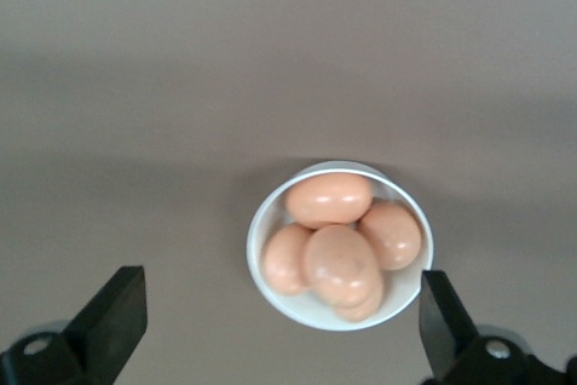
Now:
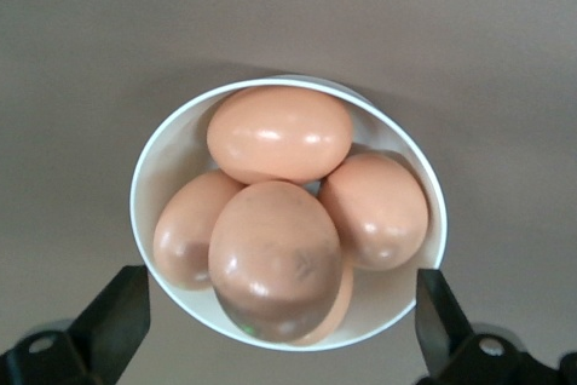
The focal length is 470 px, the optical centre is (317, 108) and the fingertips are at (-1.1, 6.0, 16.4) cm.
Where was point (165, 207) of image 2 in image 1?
[266, 250]
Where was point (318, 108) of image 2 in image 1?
[350, 180]
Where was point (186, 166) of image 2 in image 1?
[273, 225]
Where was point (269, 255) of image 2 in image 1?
[339, 264]
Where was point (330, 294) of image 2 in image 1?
[374, 282]
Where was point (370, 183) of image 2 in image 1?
[385, 219]
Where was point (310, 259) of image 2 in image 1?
[361, 264]
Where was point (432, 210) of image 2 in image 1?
[423, 232]
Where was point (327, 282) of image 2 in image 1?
[371, 275]
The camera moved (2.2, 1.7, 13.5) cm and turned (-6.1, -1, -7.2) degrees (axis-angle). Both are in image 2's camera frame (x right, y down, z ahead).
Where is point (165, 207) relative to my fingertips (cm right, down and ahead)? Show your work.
In image 1: (266, 250)
Lens distortion: small
With the camera's turn undone = (266, 250) rotated by (6.1, 1, 7.2) degrees = (262, 190)
Disparity in x = 262 − 165 = 97 px
Pixels from centre = 262 − 317 = -55 px
Depth = (focal length × move right − pixels from centre × move ahead) ÷ disparity = (470 × 2.2 − (-55) × 13.5) ÷ 97 = (1034 − (-742.5)) ÷ 97 = 1776.5 ÷ 97 = 18.3 cm
Right of the camera = (x − centre x) × depth ÷ focal length = (165 − 317) × 18.3 ÷ 470 = -5.9 cm
Down from the camera = (y − centre y) × depth ÷ focal length = (207 − 108) × 18.3 ÷ 470 = 3.9 cm
Offset = (right, down, depth) − fingertips = (-5.9, 3.9, 18.3) − (-1.1, 6.0, 16.4) = (-4.8, -2.1, 1.9) cm
Between the fingers? no
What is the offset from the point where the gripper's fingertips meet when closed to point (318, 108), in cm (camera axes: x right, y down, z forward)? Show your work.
In image 1: (350, 180)
Lens distortion: small, but the shift is too small to rely on once the turn is undone
Estimated depth ≈ 17.1 cm
Right of the camera = (x − centre x) × depth ÷ focal length = (318 − 317) × 17.1 ÷ 470 = 0.0 cm
Down from the camera = (y − centre y) × depth ÷ focal length = (108 − 108) × 17.1 ÷ 470 = 0.0 cm
Offset = (right, down, depth) − fingertips = (0.0, 0.0, 17.1) − (-1.1, 6.0, 16.4) = (1.1, -6.0, 0.7) cm
Between the fingers? no
